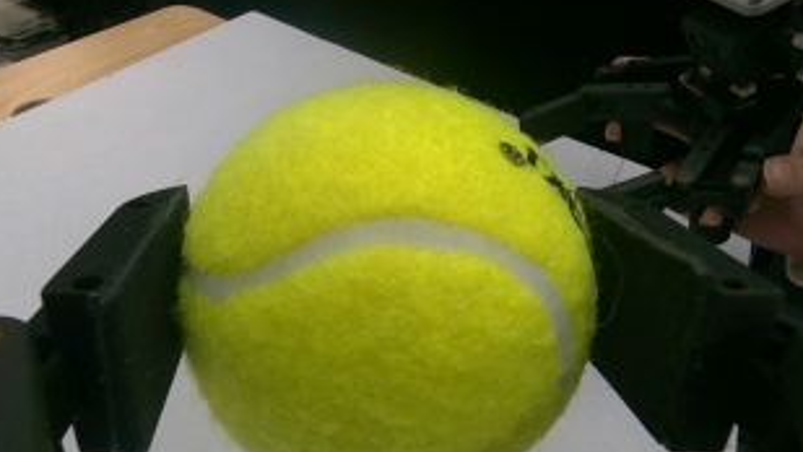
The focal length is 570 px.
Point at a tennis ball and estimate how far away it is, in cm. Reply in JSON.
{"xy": [385, 287], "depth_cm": 7.7}
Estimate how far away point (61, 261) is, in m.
0.313
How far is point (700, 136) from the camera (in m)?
0.294
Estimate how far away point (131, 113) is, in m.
0.427
